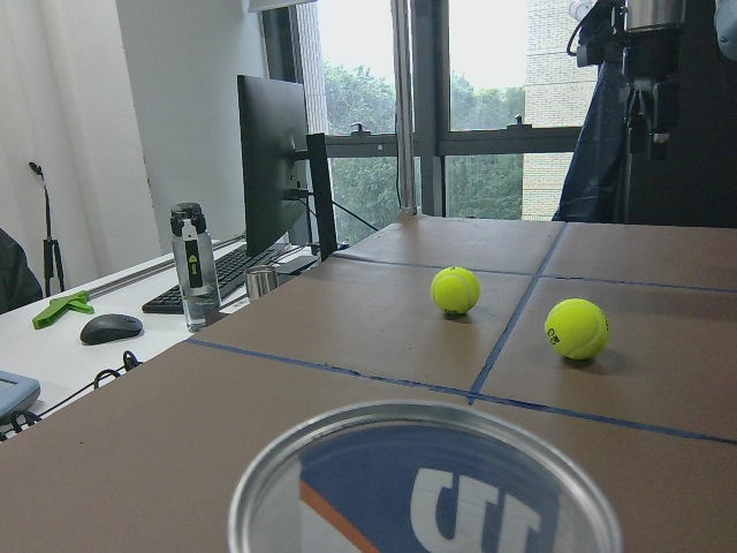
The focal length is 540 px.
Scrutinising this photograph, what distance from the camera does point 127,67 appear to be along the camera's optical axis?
7.072 ft

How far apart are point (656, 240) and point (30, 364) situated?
1.17m

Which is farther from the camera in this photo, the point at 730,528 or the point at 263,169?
the point at 263,169

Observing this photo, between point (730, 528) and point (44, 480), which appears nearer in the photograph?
point (730, 528)

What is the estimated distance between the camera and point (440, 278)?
0.75 metres

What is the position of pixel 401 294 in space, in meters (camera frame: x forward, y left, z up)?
(0.849, -0.051, -0.023)

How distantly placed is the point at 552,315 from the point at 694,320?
0.23 metres

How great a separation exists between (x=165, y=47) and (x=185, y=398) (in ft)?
7.20

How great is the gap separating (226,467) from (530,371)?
33.3 cm

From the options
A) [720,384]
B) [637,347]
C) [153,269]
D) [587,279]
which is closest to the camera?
[720,384]

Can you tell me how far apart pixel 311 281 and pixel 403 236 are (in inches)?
13.34

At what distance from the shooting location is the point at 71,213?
2.45 meters

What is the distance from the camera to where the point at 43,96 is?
2.30 metres

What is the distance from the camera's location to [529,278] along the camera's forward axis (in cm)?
88.9

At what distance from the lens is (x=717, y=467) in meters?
0.42

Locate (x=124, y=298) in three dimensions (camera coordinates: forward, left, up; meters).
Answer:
(1.217, 0.554, -0.044)

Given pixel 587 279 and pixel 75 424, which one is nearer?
pixel 75 424

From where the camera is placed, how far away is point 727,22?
606 millimetres

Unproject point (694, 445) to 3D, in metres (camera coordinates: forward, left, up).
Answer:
(0.452, -0.276, -0.140)

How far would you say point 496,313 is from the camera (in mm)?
754

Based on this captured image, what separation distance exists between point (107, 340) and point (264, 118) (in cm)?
50.7

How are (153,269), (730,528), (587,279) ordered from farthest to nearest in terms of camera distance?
(153,269), (587,279), (730,528)

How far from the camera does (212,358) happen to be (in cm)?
67.3
